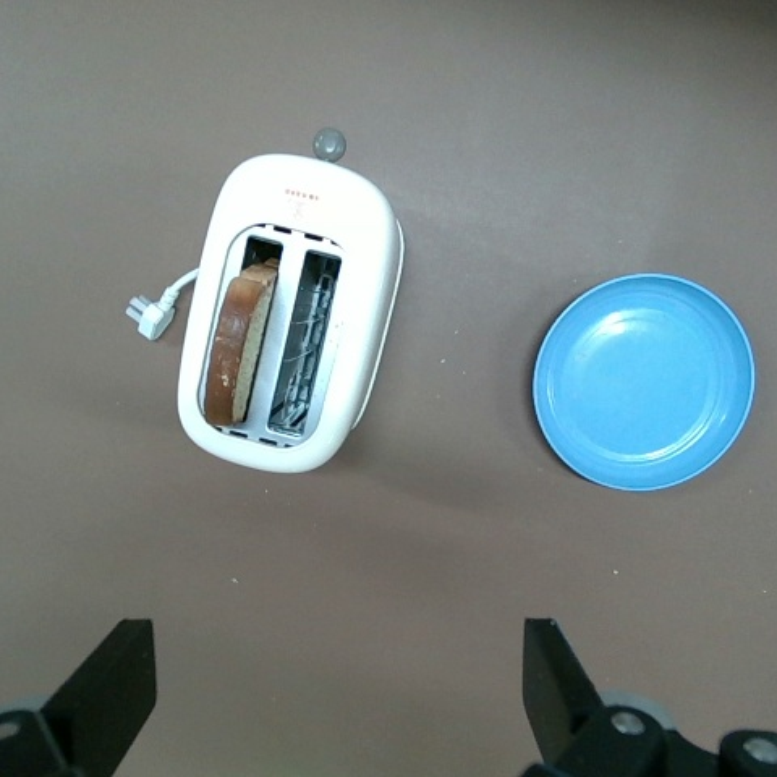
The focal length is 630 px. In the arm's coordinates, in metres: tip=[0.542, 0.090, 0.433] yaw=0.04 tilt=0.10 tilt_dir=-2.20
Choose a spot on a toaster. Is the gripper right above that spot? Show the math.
Toaster: pixel (293, 316)
Where the gripper would land: (398, 383)
Offset right in the picture ≈ -0.067 m
Offset up in the picture ≈ 0.072 m
Picture right, in the arm's axes = (cos(yaw), sin(yaw)) = (cos(0.04), sin(0.04)) = (0.999, 0.040)
Picture up, in the arm's axes = (-sin(yaw), cos(yaw)) = (-0.040, 0.999)
Move = offset right × picture right + offset up × picture up = -0.067 × (0.999, 0.040) + 0.072 × (-0.040, 0.999) = (-0.070, 0.069) m
Target = tip + move = (0.542, 0.090) + (-0.070, 0.069) = (0.472, 0.159) m
Distance to move = √((-0.070)² + 0.069²) = 0.098 m
Lined up (within 0.02 m)? 0.098 ≥ 0.02, so no
